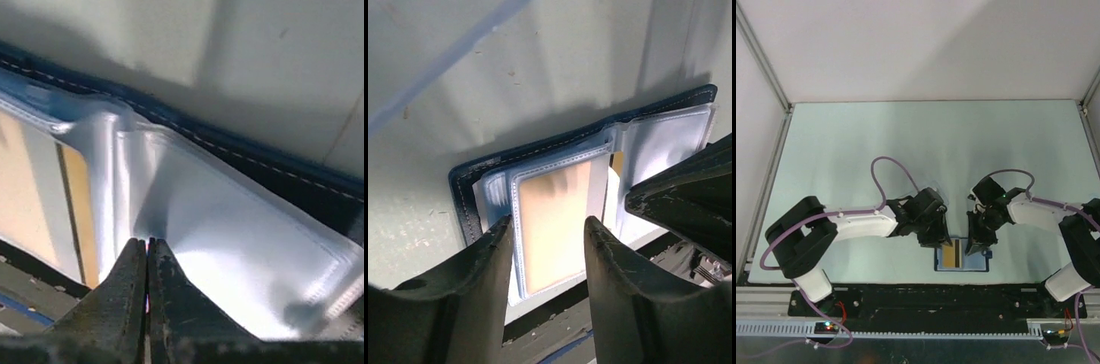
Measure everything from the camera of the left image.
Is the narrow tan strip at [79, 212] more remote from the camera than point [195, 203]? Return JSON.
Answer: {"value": true}
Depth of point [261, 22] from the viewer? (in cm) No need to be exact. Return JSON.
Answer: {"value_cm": 9}
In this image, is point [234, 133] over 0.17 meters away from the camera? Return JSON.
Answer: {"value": false}
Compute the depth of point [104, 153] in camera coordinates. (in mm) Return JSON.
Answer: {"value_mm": 123}
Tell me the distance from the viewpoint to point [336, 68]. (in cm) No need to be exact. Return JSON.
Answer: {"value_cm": 9}
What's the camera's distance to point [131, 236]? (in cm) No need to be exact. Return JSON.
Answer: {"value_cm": 15}
